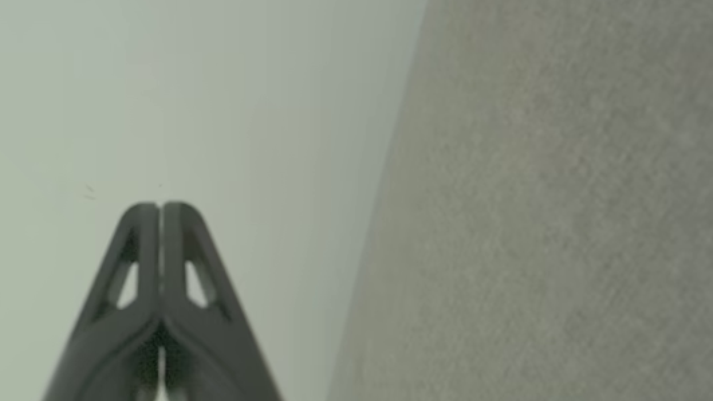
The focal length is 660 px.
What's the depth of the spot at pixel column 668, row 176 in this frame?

19.5 centimeters

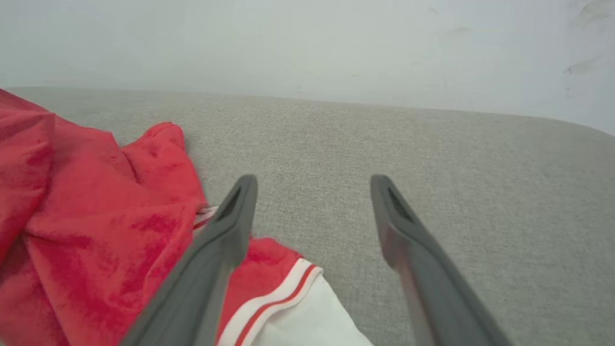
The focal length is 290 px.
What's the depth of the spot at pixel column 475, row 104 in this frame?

51.8 centimeters

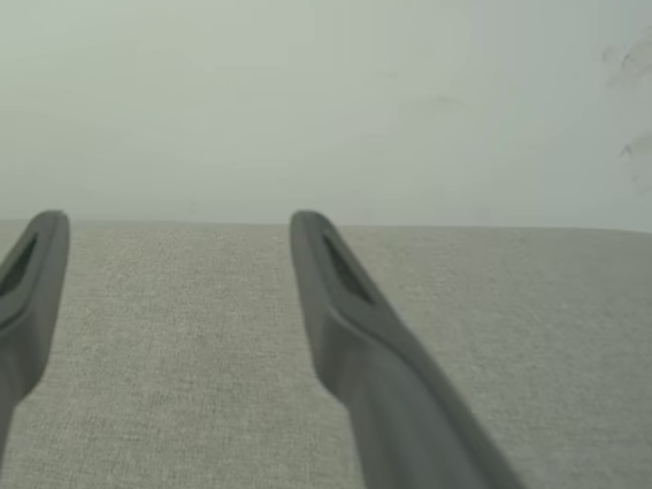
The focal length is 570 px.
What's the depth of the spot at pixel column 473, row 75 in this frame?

61.6 centimeters

